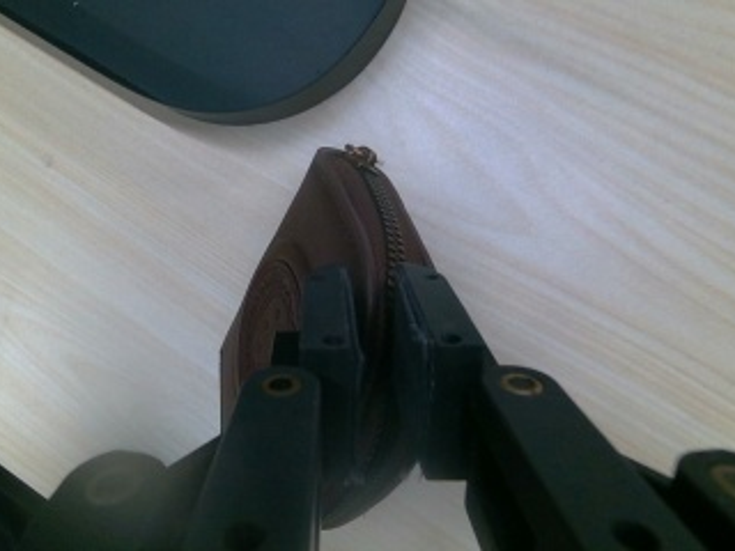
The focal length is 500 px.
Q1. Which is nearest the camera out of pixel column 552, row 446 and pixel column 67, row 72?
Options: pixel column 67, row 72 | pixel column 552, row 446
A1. pixel column 552, row 446

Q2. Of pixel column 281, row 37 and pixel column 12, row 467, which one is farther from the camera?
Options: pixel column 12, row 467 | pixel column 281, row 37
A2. pixel column 12, row 467

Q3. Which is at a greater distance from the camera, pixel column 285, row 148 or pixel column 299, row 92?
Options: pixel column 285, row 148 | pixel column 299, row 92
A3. pixel column 285, row 148

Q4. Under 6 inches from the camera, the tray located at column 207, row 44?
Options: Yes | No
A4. No

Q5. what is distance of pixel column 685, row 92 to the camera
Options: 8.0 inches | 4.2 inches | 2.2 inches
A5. 8.0 inches

